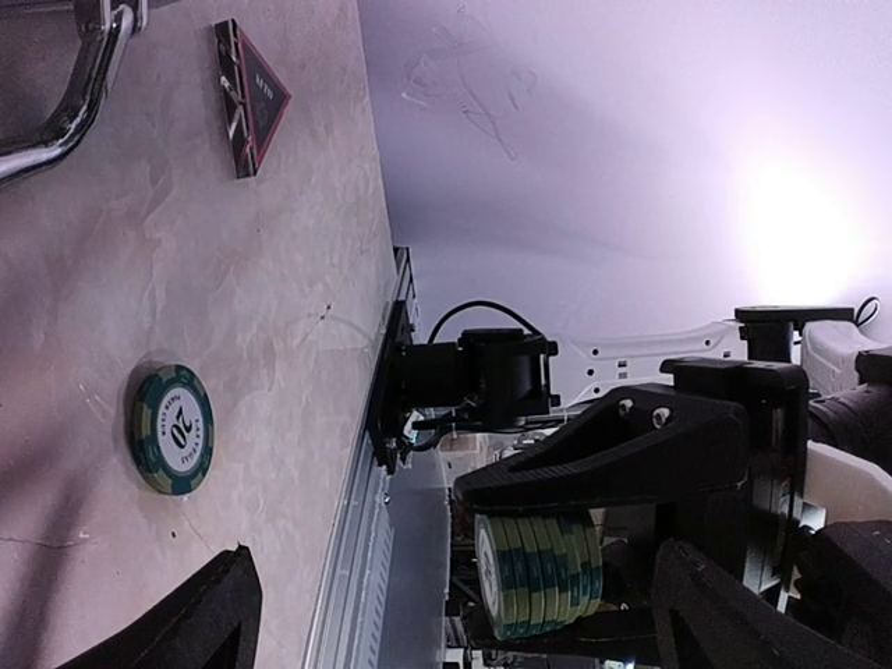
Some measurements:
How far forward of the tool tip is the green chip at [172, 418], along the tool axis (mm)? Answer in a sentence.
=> Counting only the direction the gripper points, the green chip at [172, 418] is ahead of the jaw tips by 43 millimetres.
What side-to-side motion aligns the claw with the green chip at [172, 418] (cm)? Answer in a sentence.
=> Relative to the jaws, the side-to-side position of the green chip at [172, 418] is 8.3 centimetres left.
